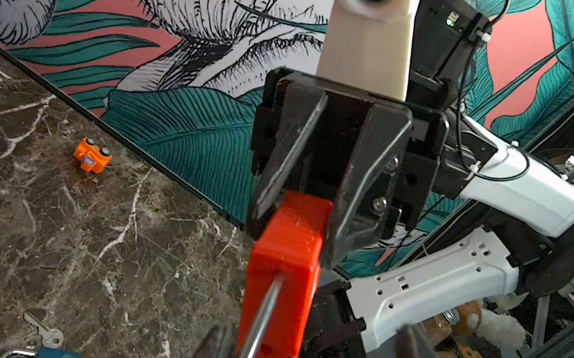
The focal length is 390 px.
Question: Judging by depth only, is pixel column 85, row 344 nearer to the viewer than pixel column 39, row 163? Answer yes or no.
Answer: yes

Question: please estimate depth for pixel column 15, row 246
(in millimetres) Just the number.
Answer: 429

Question: I want the one farther from the camera, pixel column 50, row 176 or pixel column 68, row 78.
Answer: pixel column 68, row 78

Question: the depth at pixel column 150, row 35 in millimetres? Just the number.
Answer: 641

Question: depth from camera for pixel column 16, row 209
(in millimetres) Just the number.
Answer: 454

Question: How much is the distance from pixel column 39, row 163 to pixel column 16, row 209 in millimetres? Just the number.
Answer: 78

Question: Find the distance between pixel column 50, row 176 and pixel column 85, row 344. (in millimetres) Just the number.
Answer: 204

